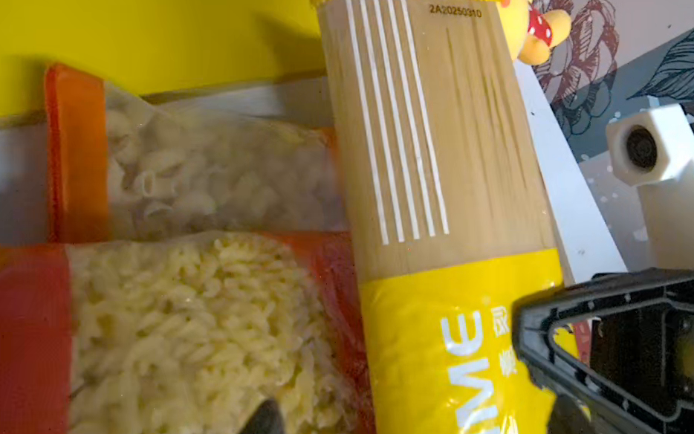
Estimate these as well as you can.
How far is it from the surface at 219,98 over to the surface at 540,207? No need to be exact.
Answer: Roughly 19 cm.
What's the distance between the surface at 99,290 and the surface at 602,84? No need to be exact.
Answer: Roughly 64 cm.
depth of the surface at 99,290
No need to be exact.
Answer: Roughly 16 cm.
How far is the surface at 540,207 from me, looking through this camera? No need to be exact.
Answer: Roughly 20 cm.
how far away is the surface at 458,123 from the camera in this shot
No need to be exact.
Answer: Roughly 20 cm.
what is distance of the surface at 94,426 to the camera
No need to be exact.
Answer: Roughly 15 cm.
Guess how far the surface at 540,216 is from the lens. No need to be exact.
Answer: Roughly 20 cm.
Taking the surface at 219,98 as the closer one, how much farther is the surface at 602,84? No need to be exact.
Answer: Roughly 32 cm.
